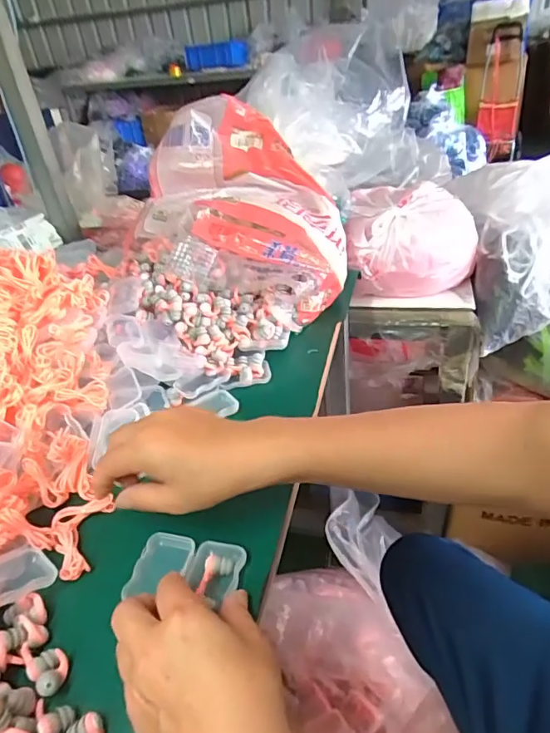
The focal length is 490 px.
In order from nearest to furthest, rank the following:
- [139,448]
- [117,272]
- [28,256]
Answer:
1. [139,448]
2. [28,256]
3. [117,272]

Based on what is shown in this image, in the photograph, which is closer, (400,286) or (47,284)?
(47,284)

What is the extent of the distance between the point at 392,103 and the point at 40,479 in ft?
2.939

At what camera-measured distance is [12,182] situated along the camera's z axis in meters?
1.333

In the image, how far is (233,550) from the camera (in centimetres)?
35.4

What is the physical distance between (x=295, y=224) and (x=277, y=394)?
22.1 centimetres

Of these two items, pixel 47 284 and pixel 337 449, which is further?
pixel 47 284

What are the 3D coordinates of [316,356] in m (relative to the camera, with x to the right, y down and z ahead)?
(0.048, -0.012, 0.561)

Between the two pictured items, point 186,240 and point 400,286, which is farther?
point 400,286

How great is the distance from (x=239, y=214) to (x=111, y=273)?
18.2 cm

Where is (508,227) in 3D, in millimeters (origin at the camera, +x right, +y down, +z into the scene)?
(367, -219, 778)

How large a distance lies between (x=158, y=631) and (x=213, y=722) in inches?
2.09

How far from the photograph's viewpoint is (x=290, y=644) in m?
0.728

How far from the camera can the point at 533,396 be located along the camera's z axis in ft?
2.926

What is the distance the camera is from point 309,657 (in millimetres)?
728

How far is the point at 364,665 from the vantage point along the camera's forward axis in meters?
0.737

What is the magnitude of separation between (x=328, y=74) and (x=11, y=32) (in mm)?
556

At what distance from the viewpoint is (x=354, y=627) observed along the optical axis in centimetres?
77.9

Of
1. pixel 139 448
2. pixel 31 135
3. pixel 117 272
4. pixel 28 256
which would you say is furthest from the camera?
pixel 31 135

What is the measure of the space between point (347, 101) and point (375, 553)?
2.901ft

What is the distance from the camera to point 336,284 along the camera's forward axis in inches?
23.87

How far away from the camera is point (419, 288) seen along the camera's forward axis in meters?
0.745

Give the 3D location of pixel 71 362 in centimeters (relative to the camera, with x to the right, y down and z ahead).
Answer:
(-19.2, -0.4, 46.8)
